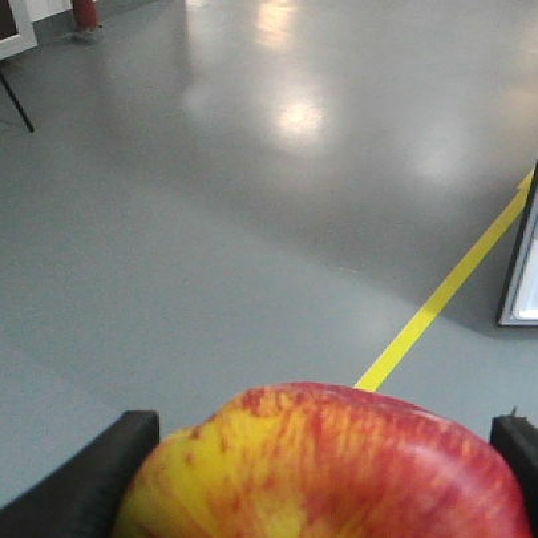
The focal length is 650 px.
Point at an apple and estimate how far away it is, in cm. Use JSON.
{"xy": [322, 510], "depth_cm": 9.1}
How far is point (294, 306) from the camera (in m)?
1.940
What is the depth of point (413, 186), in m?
2.442
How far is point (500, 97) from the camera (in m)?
3.018
